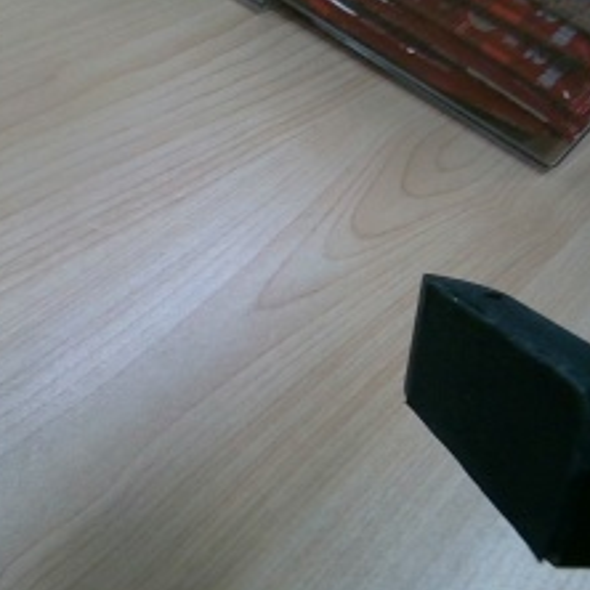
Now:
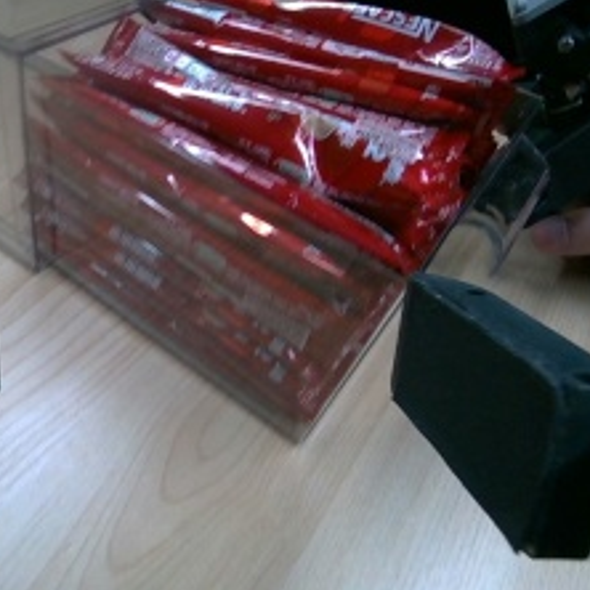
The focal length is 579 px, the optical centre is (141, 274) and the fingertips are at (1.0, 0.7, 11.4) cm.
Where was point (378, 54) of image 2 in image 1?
out of view
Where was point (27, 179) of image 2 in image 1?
out of view
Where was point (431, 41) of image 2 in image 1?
out of view
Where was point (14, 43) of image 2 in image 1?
out of view
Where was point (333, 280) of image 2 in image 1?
out of view
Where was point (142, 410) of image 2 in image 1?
[376, 127]
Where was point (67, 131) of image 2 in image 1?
out of view
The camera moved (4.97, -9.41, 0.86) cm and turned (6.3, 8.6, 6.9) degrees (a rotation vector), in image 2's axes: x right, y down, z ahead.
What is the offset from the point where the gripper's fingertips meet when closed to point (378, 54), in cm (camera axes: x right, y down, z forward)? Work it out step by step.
In image 1: out of view, so can't triangulate
Depth by eye ≈ 22.2 cm
Right of the camera = (x - centre x) × depth / focal length = (378 - 141) × 22.2 / 579 = 9.1 cm
Down from the camera = (y - centre y) × depth / focal length = (54 - 274) × 22.2 / 579 = -8.4 cm
Offset = (right, down, depth) - fingertips = (9.1, -8.4, 22.2) - (1.0, 0.7, 11.4) = (8.1, -9.1, 10.8) cm
Between the fingers? no
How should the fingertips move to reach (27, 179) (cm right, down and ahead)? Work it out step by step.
In image 1: out of view, so can't triangulate
Depth by eye ≈ 23.6 cm
Right of the camera = (x - centre x) × depth / focal length = (27 - 141) × 23.6 / 579 = -4.6 cm
Down from the camera = (y - centre y) × depth / focal length = (179 - 274) × 23.6 / 579 = -3.9 cm
Offset = (right, down, depth) - fingertips = (-4.6, -3.9, 23.6) - (1.0, 0.7, 11.4) = (-5.6, -4.6, 12.2) cm
Between the fingers? no
